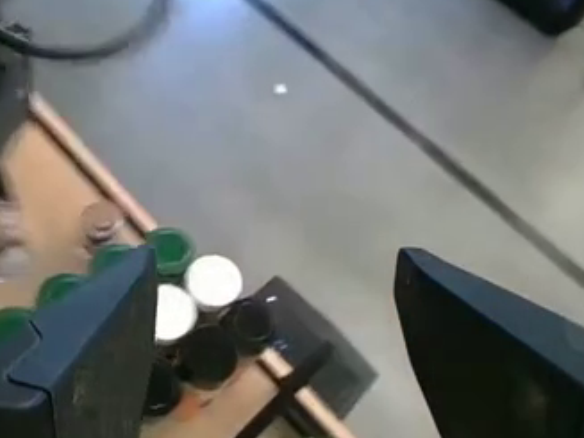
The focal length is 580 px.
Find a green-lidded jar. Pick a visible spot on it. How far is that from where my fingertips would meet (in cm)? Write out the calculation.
Where the fingertips would meet: pixel (281, 270), depth ~ 10.9 cm
Green-lidded jar: pixel (172, 244), depth ~ 48.8 cm
Forward = object depth - fingertip depth = 48.8 - 10.9 = 37.9 cm
Right of the fingertips ~ -5.5 cm
Down from the fingertips ~ 4.2 cm
Distance = sqrt(forward**2 + right**2 + down**2) = sqrt(37.9**2 + (-5.5)**2 + 4.2**2) = 38.5 cm
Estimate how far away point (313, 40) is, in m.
2.280
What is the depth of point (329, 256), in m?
1.675
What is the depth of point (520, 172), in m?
2.111
